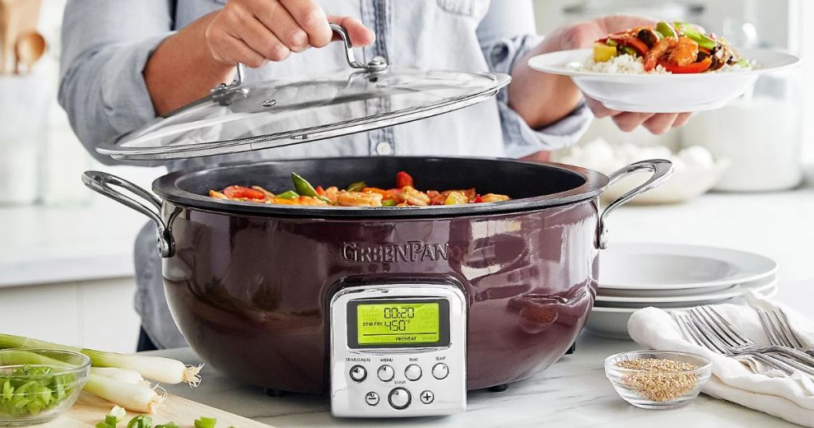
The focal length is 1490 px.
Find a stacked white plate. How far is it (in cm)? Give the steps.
Location: (673, 281)
Edge pixels: (597, 293), (776, 264)
Apparent size = sqrt((776 - 597)^2 + (293 - 264)^2) = 181 px
Actual size ≈ 16.0 cm
Depth = focal length * actual size / apparent size = 1490 * 16.0 / 181 = 131.7 cm
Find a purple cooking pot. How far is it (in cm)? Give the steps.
Location: (327, 251)
Edge pixels: (164, 267), (604, 247)
Apparent size = sqrt((604 - 164)^2 + (267 - 247)^2) = 440 px
Actual size ≈ 32.1 cm
Depth = focal length * actual size / apparent size = 1490 * 32.1 / 440 = 108.7 cm
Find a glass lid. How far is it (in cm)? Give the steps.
Location: (305, 108)
Edge pixels: (100, 147), (507, 75)
Apparent size = sqrt((507 - 100)^2 + (147 - 75)^2) = 413 px
Actual size ≈ 32.0 cm
Depth = focal length * actual size / apparent size = 1490 * 32.0 / 413 = 115.4 cm
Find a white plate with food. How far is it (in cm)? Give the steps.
Location: (663, 69)
Edge pixels: (531, 67), (797, 62)
Apparent size = sqrt((797 - 531)^2 + (67 - 62)^2) = 266 px
Actual size ≈ 23.1 cm
Depth = focal length * actual size / apparent size = 1490 * 23.1 / 266 = 129.4 cm
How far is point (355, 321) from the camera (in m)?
1.064
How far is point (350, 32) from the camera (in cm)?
119.8
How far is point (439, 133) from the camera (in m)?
1.562
